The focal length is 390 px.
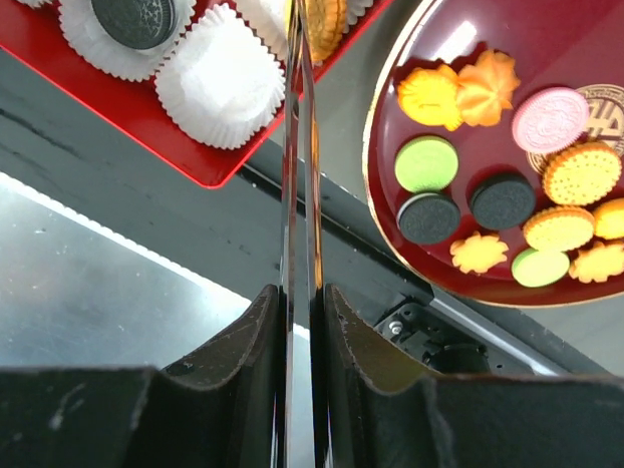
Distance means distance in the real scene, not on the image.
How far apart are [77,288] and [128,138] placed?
189 mm

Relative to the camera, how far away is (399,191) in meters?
0.301

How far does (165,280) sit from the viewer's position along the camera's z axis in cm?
38.0

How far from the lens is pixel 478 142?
0.276m

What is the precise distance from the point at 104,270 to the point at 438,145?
0.319 m

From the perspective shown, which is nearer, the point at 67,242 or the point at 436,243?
the point at 436,243

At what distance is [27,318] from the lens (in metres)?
0.425

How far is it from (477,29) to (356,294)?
0.780 ft

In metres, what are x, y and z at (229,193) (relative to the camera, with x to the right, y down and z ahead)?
(-0.067, -0.032, 0.317)

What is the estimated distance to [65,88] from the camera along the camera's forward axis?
0.209 m

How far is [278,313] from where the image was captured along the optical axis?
0.114m

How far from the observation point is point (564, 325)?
0.397 metres

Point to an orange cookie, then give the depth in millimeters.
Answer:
(325, 17), 202 millimeters

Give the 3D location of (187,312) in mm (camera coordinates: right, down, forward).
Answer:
(-130, 82, 408)

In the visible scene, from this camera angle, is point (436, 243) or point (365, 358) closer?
point (365, 358)

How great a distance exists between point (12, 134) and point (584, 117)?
404mm

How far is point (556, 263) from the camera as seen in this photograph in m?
0.331
